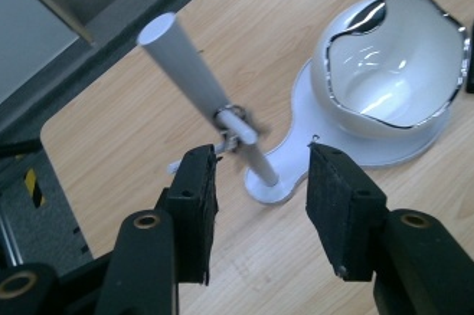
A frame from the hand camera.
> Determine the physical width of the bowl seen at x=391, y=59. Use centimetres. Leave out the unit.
12.4
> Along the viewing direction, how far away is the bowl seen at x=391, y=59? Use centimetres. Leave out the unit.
34.6
